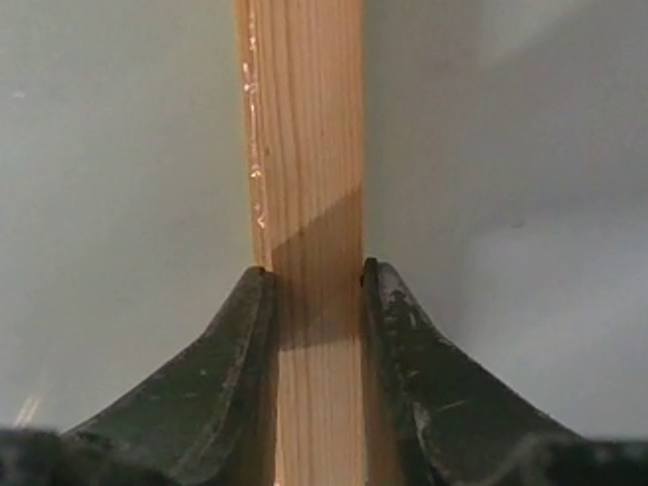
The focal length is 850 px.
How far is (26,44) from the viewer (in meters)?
0.143

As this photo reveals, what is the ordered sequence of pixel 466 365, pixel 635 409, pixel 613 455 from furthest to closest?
pixel 635 409 > pixel 466 365 > pixel 613 455

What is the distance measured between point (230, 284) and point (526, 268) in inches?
2.26

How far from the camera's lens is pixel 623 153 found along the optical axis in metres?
0.154

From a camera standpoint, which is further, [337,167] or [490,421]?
[337,167]

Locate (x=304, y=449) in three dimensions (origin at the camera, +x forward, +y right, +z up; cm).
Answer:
(16.2, -0.4, -3.8)

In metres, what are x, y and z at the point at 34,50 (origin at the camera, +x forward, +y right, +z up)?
(0.143, -0.049, 0.033)

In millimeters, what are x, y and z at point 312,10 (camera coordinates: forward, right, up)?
(127, -2, 35)

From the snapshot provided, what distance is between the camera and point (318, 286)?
14.6 cm

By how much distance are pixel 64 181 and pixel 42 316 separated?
3.2 cm

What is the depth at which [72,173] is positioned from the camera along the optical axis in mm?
155

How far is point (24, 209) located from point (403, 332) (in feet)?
0.279

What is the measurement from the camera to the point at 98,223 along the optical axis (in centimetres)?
16.1

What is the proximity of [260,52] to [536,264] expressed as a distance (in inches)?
2.80

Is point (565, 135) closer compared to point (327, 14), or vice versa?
point (327, 14)

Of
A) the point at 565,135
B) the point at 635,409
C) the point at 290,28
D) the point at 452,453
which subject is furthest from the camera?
the point at 635,409

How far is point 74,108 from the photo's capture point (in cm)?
14.9

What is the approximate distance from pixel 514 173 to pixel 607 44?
0.028m

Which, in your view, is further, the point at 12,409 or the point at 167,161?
the point at 12,409

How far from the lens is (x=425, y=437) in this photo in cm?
7.6

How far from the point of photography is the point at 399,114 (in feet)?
0.490

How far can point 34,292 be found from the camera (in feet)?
0.555
